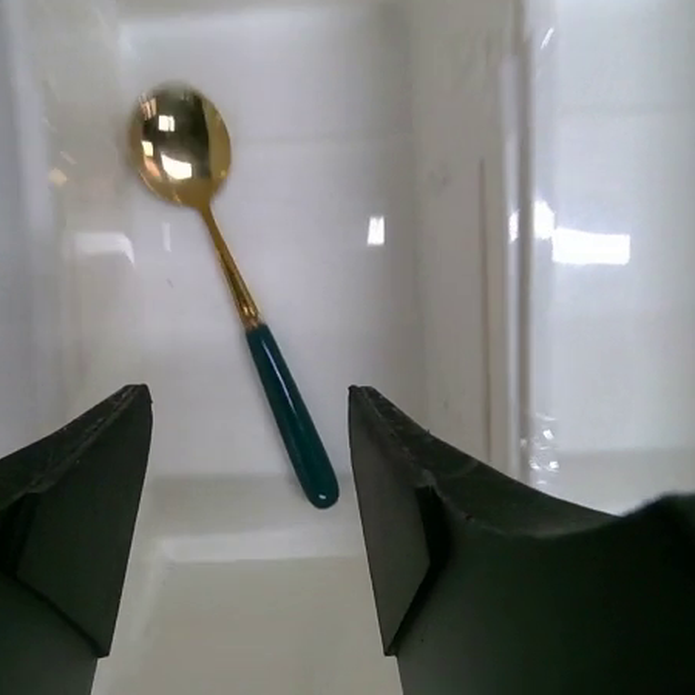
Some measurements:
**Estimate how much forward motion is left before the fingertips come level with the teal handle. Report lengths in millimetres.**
Still 43 mm.

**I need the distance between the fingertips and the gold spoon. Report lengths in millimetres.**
138 mm, roughly.

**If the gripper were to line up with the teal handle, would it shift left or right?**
Should be right.

